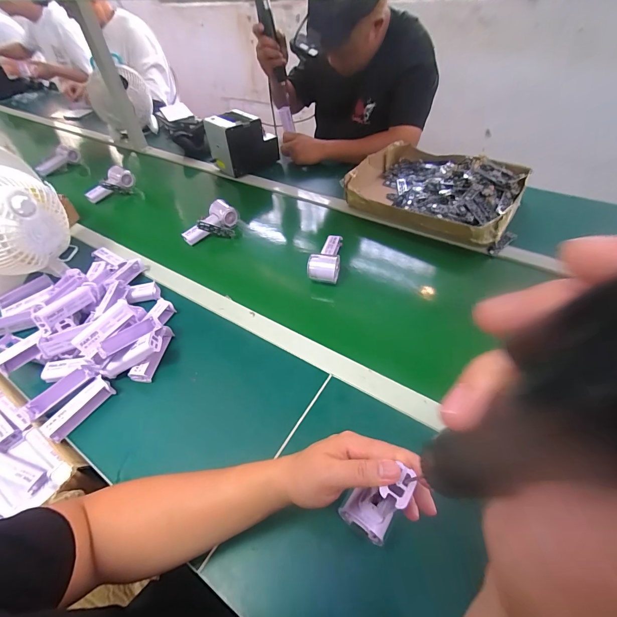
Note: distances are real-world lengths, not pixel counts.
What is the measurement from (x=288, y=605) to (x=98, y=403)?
1.284ft

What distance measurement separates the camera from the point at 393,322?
147.2cm

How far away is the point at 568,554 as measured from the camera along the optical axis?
0.074 m

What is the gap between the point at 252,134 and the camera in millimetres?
975

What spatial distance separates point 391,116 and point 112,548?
120.8cm

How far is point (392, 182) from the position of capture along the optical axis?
93.2 centimetres

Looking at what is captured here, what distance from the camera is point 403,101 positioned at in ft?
3.217

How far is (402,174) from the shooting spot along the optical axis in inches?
37.13

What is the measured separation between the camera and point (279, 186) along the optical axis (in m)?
0.977

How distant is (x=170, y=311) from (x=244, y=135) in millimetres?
629

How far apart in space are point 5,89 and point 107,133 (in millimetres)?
1233

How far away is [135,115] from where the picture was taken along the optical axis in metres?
1.225

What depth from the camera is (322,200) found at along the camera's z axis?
0.914 metres

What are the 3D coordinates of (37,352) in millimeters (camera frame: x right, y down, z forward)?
(-457, 74, 544)

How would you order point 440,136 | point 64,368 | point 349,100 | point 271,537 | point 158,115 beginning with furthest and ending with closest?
point 440,136, point 158,115, point 349,100, point 64,368, point 271,537

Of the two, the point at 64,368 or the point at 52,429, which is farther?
the point at 64,368

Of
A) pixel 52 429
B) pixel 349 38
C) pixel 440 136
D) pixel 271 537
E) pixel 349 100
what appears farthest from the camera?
pixel 440 136

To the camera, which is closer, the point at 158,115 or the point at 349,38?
the point at 349,38

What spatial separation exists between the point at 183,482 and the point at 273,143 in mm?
986

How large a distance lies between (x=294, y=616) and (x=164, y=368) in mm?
396

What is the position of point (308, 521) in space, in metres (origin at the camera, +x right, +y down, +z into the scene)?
(0.000, 0.269, 0.405)

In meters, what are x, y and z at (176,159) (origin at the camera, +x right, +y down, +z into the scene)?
(-0.470, -0.529, 1.146)

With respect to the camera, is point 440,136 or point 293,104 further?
point 440,136
